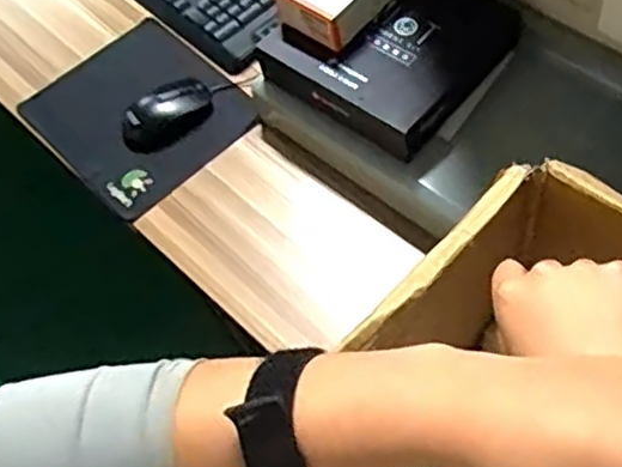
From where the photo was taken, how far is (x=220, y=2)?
96.3cm

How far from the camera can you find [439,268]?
0.486 meters

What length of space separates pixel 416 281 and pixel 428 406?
8.16 inches

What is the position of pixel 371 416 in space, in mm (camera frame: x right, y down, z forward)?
(24, 69, 285)

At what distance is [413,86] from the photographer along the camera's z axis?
0.735 metres

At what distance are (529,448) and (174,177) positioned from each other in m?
0.655

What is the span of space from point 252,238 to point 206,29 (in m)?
0.289

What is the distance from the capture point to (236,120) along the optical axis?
2.891 ft

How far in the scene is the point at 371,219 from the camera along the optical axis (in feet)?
2.746

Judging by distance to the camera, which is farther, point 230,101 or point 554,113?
point 230,101

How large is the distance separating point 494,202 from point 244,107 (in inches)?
17.81

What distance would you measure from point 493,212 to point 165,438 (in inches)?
10.98

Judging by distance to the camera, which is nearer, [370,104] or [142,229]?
[370,104]

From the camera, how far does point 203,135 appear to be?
88.1 cm

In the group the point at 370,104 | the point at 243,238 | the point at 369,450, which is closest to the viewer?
the point at 369,450

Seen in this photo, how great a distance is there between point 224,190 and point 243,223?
4.5 centimetres

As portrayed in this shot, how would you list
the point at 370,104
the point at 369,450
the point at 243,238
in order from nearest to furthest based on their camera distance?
the point at 369,450, the point at 370,104, the point at 243,238

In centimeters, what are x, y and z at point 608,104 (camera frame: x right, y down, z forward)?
(33.5, -14.5, 77.8)

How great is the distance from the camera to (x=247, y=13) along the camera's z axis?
0.939 metres

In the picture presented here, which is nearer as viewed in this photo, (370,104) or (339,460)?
(339,460)

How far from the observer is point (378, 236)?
0.832m

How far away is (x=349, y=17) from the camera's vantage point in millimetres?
741

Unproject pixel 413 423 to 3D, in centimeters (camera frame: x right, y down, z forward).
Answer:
(3.9, 7.1, 27.8)
